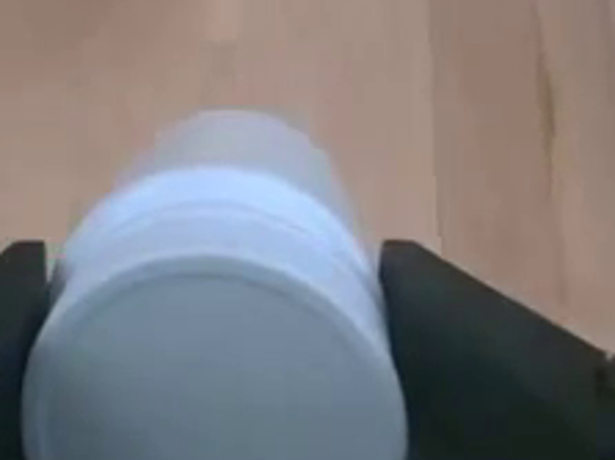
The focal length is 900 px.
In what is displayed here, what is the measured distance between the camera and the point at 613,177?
0.394 meters

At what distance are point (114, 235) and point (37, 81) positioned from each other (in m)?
0.261

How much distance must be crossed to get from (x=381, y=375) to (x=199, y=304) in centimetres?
1.8

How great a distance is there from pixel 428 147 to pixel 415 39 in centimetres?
4.7

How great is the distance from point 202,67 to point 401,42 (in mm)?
85

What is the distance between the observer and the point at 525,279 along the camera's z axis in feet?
1.216

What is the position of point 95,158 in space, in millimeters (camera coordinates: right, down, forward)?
(-79, -27, 327)

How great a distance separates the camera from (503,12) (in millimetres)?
398

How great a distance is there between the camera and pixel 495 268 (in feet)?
1.207

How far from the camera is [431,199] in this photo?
36.6 cm

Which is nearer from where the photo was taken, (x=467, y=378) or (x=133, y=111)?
(x=467, y=378)

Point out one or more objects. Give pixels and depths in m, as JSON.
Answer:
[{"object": "bottle", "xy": [213, 395], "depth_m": 0.082}]

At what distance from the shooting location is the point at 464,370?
0.280ft

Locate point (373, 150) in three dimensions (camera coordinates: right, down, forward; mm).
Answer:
(24, -32, 364)

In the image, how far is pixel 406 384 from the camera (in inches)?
3.82

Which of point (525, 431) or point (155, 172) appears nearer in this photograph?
point (525, 431)

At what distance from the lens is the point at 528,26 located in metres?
0.400

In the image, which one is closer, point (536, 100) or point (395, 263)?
point (395, 263)
